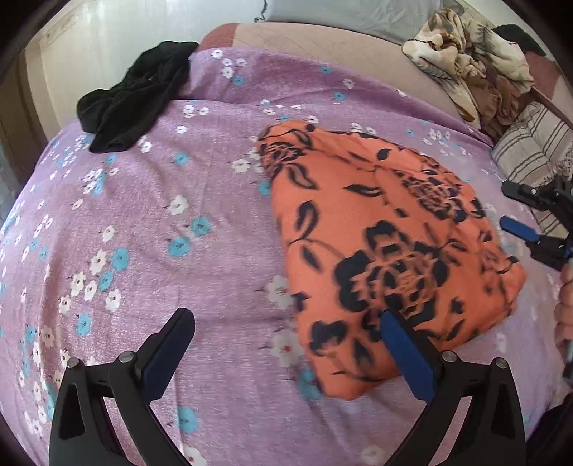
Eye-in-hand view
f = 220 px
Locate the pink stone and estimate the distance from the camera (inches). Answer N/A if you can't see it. N/A
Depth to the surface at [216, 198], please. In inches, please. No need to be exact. About 8 inches
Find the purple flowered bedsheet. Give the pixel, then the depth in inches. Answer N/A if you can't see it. [179, 251], 7 inches
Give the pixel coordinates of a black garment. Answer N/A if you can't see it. [136, 97]
